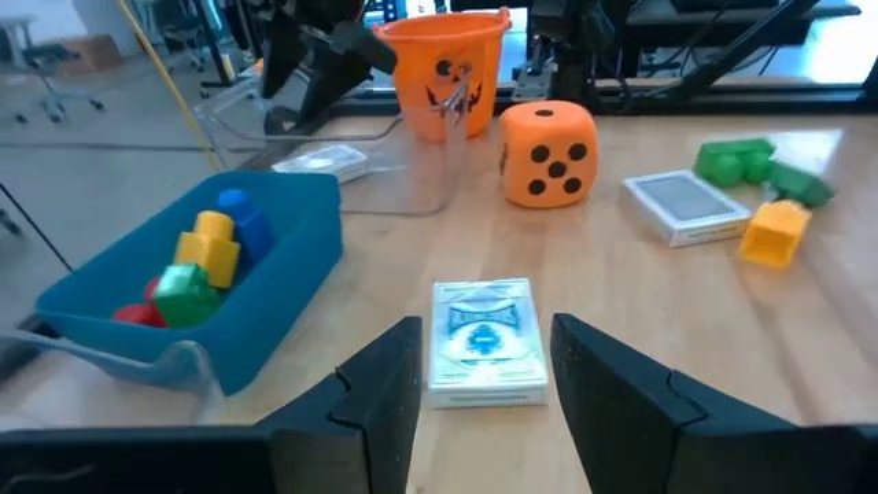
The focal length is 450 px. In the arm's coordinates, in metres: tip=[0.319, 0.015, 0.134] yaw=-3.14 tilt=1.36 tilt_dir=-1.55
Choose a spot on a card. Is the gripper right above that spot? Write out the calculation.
Card: pixel (482, 340)
Where the gripper would land: below the image
Gap right in the image ≈ 0.005 m
Gap up in the image ≈ 0.115 m
Image right, in the arm's axes = (cos(yaw), sin(yaw)) = (cos(-3.14), sin(-3.14)) = (-1.000, -0.002)
Image up, in the arm's axes = (-sin(yaw), cos(yaw)) = (0.002, -1.000)
Move = gap right × image right + gap up × image up = 0.005 × (-1.000, -0.002) + 0.115 × (0.002, -1.000) = (-0.005, -0.115) m
Target = tip + move = (0.319, 0.015) + (-0.005, -0.115) = (0.314, -0.100) m
Length of the move = √((-0.005)² + (-0.115)²) = 0.115 m
Lined up (within 0.02 m)? 0.115 ≥ 0.02, so no
